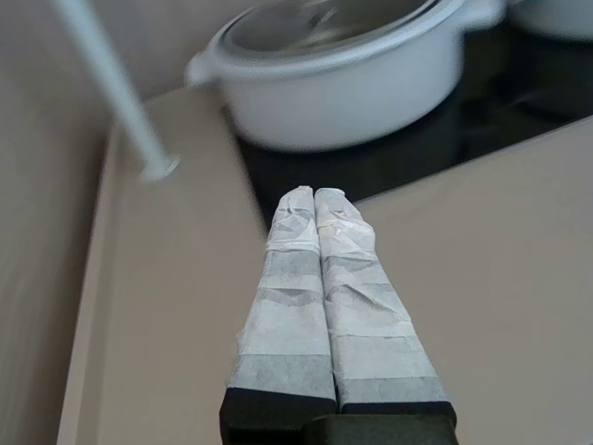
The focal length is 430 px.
Guess how far the spot at (440, 4) is from the lens. In mm, please.
=> Around 466 mm.
how far is it the spot at (440, 4) to the pot at (344, 103)
In mm, please.
=> Around 141 mm.
I wonder if the spot at (9, 315) is further away from the camera than the pot at (344, 103).
=> No.
So how far away from us is the spot at (477, 339) in this picture? In mm, please.
=> Around 329 mm.
Compute the depth of the spot at (38, 226) in camera coordinates. In mm, please.
=> Around 454 mm.
I'd like to know the distance between the spot at (575, 128) and the spot at (477, 339). In mm, please.
=> Around 298 mm.
At what distance from the camera does the spot at (543, 137) appear? In mm, please.
=> Around 487 mm.
